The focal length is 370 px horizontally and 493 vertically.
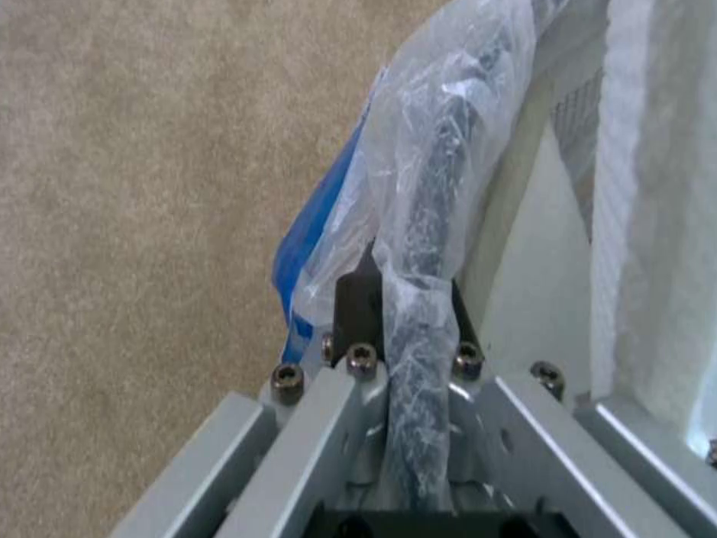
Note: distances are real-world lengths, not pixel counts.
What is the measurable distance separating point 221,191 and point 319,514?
0.361 m

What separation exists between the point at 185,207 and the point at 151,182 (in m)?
0.043

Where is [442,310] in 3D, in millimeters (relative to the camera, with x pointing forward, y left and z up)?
(105, -24, -9)

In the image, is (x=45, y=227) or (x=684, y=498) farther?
(x=45, y=227)

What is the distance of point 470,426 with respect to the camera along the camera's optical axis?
0.096 metres

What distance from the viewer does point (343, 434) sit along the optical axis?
82 millimetres

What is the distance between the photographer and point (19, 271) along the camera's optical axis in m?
0.336

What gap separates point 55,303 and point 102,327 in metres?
0.047

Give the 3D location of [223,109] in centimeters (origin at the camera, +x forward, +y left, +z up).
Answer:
(42.2, 15.2, 13.5)

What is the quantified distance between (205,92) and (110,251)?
168 mm

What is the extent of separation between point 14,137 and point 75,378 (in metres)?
0.212

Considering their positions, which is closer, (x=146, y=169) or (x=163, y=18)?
(x=146, y=169)

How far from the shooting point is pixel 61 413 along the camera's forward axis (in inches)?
11.96

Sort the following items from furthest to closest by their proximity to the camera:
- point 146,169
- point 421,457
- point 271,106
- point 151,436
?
point 271,106
point 146,169
point 151,436
point 421,457

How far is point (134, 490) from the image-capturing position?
0.963 ft

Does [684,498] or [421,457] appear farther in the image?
[421,457]

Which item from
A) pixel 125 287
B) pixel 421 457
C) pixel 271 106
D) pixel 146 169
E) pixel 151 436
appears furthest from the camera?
pixel 271 106

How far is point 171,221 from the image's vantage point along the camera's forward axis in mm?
371

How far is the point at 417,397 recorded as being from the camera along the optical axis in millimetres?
98

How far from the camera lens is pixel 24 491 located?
284 millimetres

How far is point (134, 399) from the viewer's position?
315 millimetres

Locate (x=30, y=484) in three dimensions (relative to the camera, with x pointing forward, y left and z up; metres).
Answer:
(0.286, 0.254, -0.125)

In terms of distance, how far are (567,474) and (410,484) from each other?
40 millimetres
